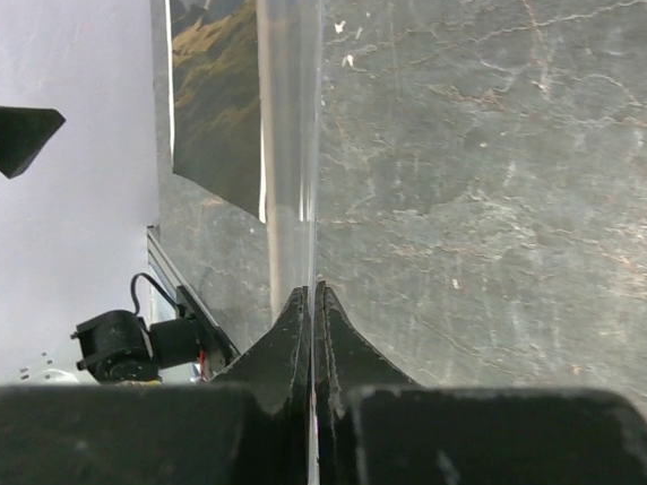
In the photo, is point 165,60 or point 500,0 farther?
point 165,60

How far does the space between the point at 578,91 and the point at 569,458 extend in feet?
0.648

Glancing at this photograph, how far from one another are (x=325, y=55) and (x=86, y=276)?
71.0 cm

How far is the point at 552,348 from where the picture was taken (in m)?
0.219

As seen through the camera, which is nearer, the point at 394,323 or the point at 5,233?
the point at 394,323

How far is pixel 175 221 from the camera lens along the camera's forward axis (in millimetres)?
728

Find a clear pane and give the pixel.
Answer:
(289, 138)

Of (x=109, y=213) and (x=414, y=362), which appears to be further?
(x=109, y=213)

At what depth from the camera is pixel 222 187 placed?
531 mm

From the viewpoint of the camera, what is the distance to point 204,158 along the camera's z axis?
57.1cm

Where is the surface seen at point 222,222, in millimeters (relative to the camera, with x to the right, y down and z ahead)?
(-116, -23, 558)

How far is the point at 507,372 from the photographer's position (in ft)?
0.793

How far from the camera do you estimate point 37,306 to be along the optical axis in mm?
846

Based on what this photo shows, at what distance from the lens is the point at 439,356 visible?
282mm

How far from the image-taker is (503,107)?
0.733 feet

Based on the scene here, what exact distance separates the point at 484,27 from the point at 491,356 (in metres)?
0.160

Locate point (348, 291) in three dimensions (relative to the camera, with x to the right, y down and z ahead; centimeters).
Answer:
(1.8, 3.5, 35.3)

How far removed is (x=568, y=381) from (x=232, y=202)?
1.225 feet
